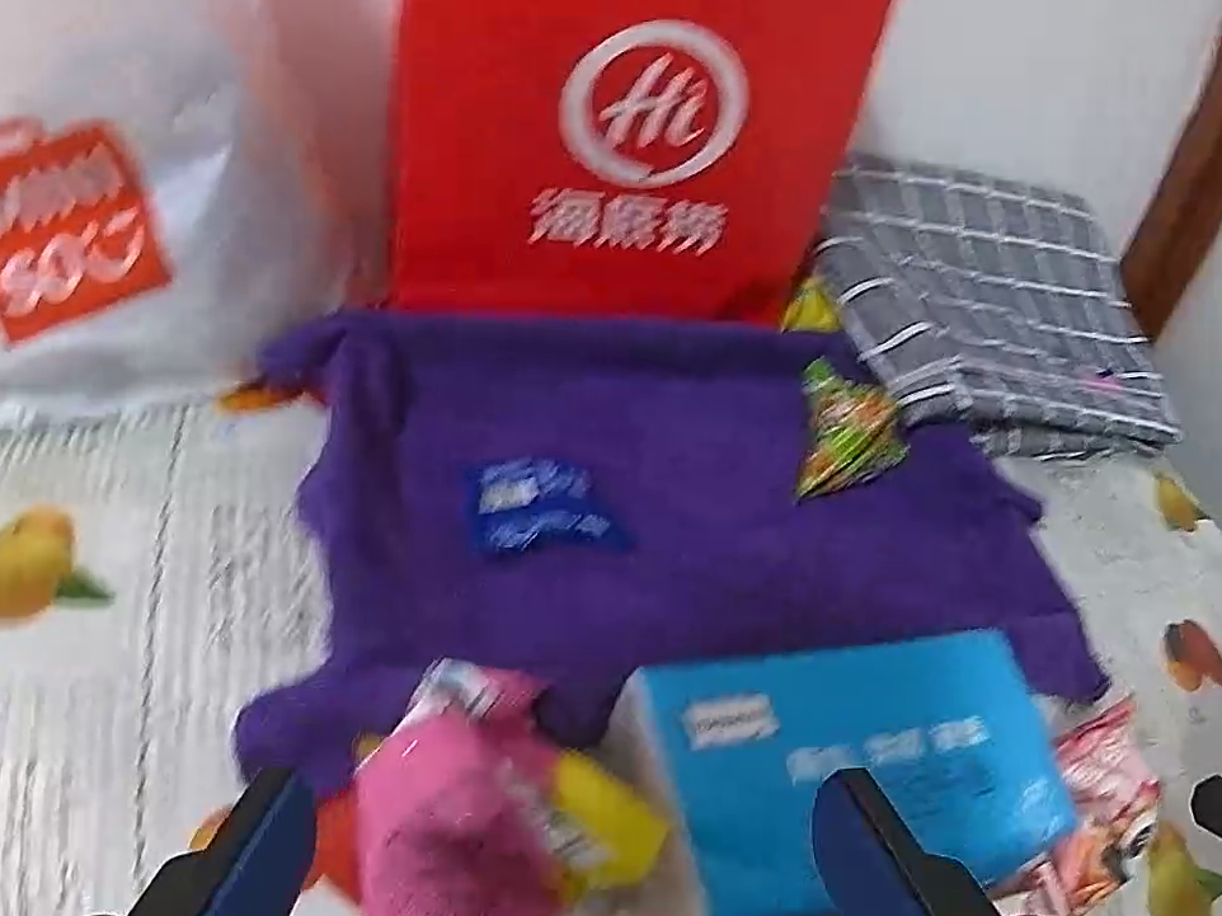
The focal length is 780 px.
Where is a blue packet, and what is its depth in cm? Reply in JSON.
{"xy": [517, 501], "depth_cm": 32.7}
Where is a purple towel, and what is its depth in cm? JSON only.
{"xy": [680, 416], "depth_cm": 40.4}
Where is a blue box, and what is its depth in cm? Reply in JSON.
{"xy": [941, 719], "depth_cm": 23.9}
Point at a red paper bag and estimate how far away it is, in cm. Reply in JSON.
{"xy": [630, 53], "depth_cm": 28.6}
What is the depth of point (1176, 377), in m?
0.590
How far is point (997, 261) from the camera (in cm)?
49.0
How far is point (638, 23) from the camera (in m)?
0.274
